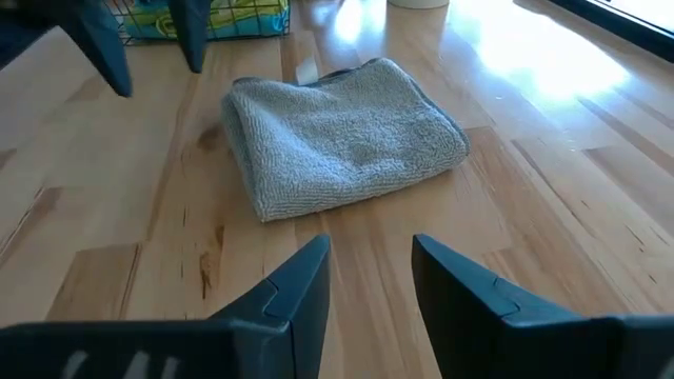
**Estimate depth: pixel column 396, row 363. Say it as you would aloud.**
Sixteen centimetres.

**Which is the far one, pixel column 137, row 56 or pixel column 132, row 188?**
Pixel column 137, row 56.

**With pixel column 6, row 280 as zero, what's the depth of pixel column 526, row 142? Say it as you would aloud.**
Eight centimetres.

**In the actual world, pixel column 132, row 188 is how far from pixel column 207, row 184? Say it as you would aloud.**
Five centimetres.

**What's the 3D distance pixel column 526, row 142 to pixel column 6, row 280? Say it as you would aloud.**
Thirty-six centimetres.

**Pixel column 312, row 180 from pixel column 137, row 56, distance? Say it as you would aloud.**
Thirty-three centimetres.

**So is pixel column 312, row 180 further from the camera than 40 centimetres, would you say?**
No.

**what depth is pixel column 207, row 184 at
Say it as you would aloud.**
Twenty-four centimetres.

